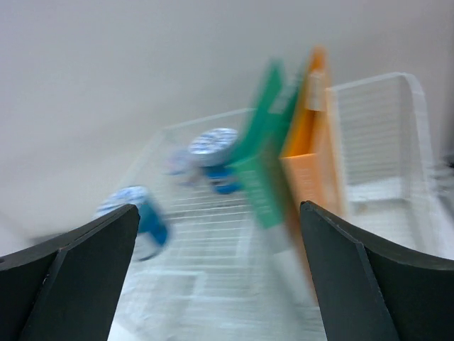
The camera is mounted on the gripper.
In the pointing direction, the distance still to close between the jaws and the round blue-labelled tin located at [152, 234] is 7.0 cm.
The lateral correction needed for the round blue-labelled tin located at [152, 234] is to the left.
